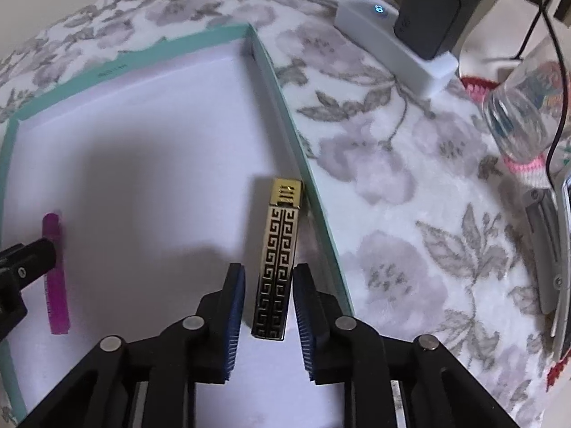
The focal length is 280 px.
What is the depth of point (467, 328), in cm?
12.6
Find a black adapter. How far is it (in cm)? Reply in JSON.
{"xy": [431, 14], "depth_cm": 13.0}
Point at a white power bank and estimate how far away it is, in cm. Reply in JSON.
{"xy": [390, 41], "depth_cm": 17.6}
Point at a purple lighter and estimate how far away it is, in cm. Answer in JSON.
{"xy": [55, 286], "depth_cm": 13.0}
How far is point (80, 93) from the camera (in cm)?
17.9
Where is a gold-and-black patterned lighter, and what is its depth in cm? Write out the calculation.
Pixel: (278, 254)
Endpoints: (266, 339), (289, 179)
Size in pixels = √((289 - 266)² + (339 - 179)²) = 162 px
Actual size ≈ 7.9 cm
Depth = focal length · actual size / size in pixels = 280 · 7.9 / 162 = 13.7 cm
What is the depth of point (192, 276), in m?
0.143
